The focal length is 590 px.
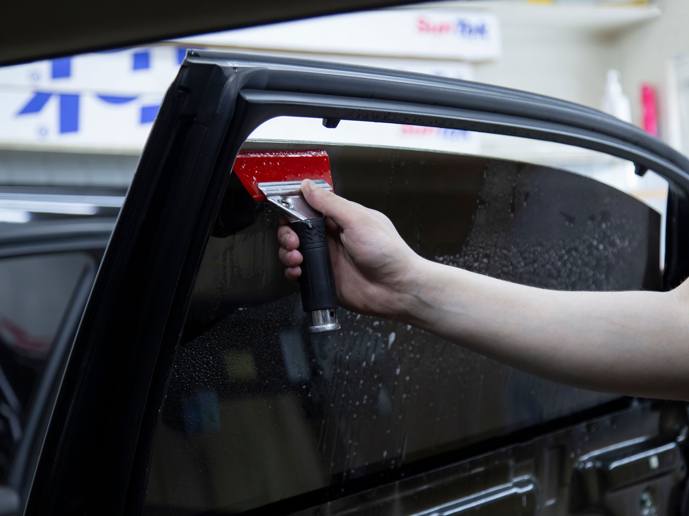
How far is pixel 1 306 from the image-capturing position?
1.67m

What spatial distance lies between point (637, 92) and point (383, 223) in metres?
2.61

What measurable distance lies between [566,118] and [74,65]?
1.71 m

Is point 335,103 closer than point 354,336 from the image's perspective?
Yes

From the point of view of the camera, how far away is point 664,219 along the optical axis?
94cm

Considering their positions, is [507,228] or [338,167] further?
[507,228]

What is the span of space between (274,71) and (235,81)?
4cm

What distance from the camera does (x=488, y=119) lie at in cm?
58

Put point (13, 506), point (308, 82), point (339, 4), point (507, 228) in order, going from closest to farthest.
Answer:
point (308, 82) → point (507, 228) → point (339, 4) → point (13, 506)

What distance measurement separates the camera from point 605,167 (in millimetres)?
2507

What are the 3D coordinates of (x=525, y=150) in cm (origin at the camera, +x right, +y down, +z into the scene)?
(69, -41, 225)

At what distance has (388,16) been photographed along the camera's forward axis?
7.13ft

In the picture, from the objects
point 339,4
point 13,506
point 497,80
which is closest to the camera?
point 339,4

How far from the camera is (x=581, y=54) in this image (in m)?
2.78

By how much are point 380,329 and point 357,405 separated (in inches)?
3.3

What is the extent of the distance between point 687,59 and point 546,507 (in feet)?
8.28

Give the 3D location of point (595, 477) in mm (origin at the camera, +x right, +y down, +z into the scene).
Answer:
(306, 268, 721)

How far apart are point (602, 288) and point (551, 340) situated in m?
0.21

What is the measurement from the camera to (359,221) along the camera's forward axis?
1.82 ft

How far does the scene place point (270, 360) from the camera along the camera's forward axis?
21.3 inches

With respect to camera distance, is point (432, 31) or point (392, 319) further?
point (432, 31)

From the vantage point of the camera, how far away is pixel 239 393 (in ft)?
1.71

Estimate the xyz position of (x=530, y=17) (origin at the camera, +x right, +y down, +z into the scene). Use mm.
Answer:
(799, -1031, 2536)
